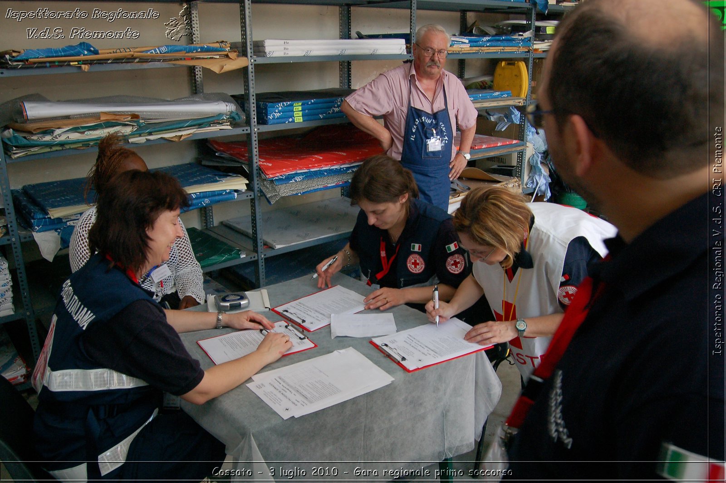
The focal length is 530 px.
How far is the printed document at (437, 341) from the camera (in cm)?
172.3
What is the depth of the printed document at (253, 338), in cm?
175.6
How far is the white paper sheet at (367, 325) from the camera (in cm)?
186.1
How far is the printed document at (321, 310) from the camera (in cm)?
202.5
